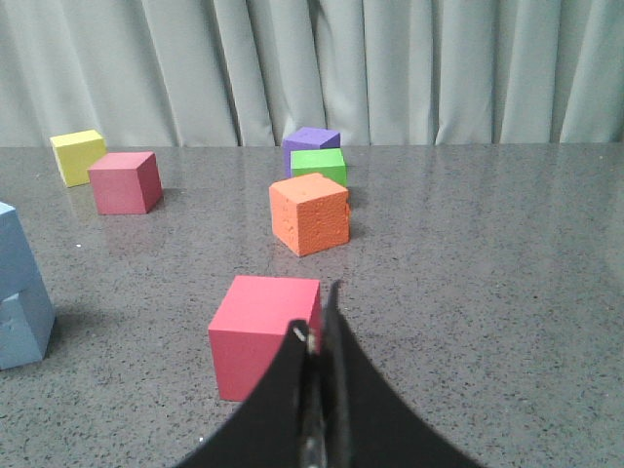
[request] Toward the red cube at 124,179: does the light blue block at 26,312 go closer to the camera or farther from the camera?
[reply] Farther
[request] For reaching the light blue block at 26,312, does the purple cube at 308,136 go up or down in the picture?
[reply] Down
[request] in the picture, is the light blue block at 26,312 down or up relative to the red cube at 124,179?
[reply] Down
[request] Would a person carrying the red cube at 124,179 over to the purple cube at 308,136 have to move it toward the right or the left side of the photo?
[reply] Right
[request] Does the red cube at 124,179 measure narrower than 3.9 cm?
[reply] No
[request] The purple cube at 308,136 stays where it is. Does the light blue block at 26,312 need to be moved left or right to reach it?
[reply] Right
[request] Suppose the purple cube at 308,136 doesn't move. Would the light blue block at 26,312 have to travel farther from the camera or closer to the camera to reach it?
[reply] Farther
